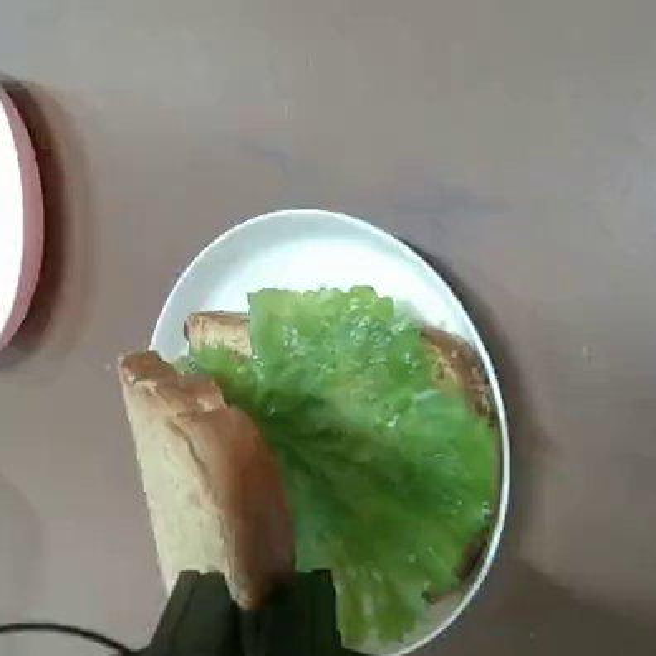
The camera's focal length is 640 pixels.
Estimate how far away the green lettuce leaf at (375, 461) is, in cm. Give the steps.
True size ≈ 12.2 cm
Edges: (278, 290), (448, 590)
Size in the image = √((448 - 278)² + (590 - 290)²) = 345 px
Depth = focal length · true size / size in the image = 640 · 12.2 / 345 = 22.6 cm
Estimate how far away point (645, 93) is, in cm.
18.7
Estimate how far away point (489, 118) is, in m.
0.217
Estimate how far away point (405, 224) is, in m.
0.241
